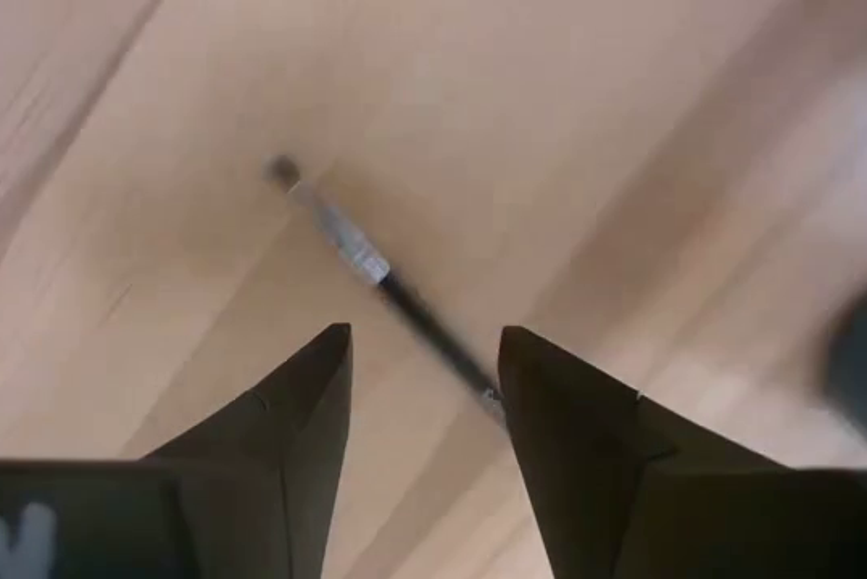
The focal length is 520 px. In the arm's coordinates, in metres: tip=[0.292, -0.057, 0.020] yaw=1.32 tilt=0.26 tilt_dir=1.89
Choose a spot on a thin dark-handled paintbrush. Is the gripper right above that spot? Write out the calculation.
Thin dark-handled paintbrush: at (377, 274)
Going straight down, the gripper lands at: (399, 336)
Offset right in the image ≈ -0.006 m
Offset up in the image ≈ 0.017 m
Image right, in the arm's axes = (cos(yaw), sin(yaw)) = (cos(1.32), sin(1.32)) = (0.248, 0.969)
Image up, in the arm's axes = (-sin(yaw), cos(yaw)) = (-0.969, 0.248)
Move = offset right * image right + offset up * image up = -0.006 * (0.248, 0.969) + 0.017 * (-0.969, 0.248) = (-0.018, -0.002) m
Goal = tip + move = (0.292, -0.057) + (-0.018, -0.002) = (0.274, -0.059) m
Length of the move = sqrt((-0.018)^2 + (-0.002)^2) = 0.018 m
Lined up (within 0.02 m)? 0.018 < 0.02, so yes
